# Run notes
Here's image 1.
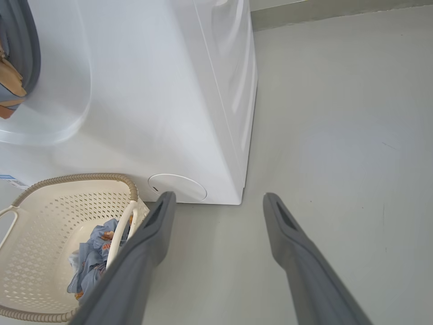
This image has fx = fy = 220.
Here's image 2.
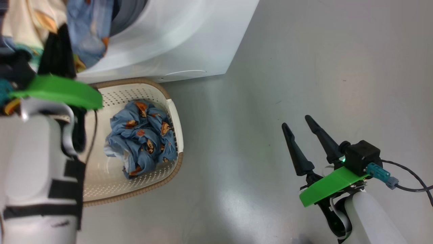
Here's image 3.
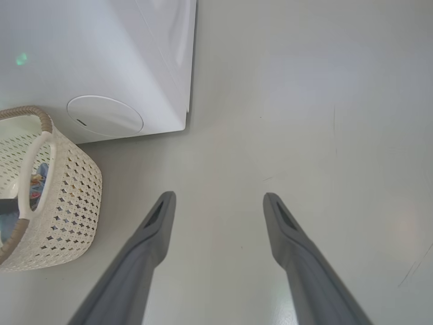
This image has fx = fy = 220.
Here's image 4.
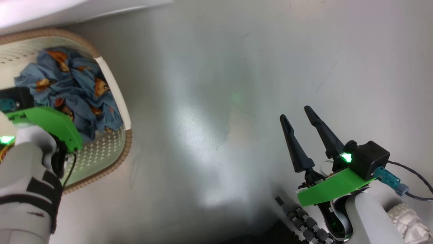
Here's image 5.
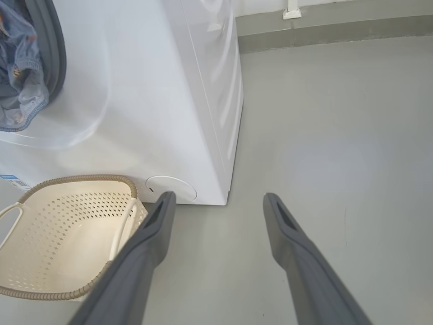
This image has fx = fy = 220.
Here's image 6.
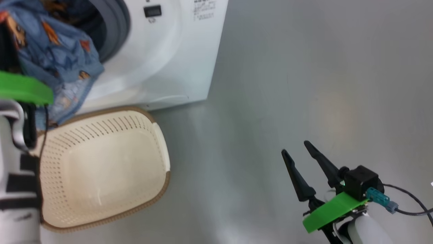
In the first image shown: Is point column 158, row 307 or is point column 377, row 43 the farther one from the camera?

Point column 377, row 43 is further.

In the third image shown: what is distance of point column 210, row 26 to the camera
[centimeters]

I'd say 47.3 cm.

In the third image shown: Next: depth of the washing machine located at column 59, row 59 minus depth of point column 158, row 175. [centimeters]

That's about -13.4 cm.

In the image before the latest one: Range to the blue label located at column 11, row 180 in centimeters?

53.2 cm or so.

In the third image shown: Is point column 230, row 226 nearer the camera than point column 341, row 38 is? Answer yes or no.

Yes.

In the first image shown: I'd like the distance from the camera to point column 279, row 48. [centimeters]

Looks like 71.0 cm.

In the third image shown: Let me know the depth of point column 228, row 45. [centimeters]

Approximately 44.1 cm.

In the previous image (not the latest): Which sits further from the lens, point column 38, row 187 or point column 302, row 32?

Looks like point column 302, row 32.

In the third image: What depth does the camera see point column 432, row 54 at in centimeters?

Depth: 34.3 cm.

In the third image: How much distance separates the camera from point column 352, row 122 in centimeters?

Approximately 32.8 cm.

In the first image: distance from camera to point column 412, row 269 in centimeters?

I'd estimate 30.3 cm.

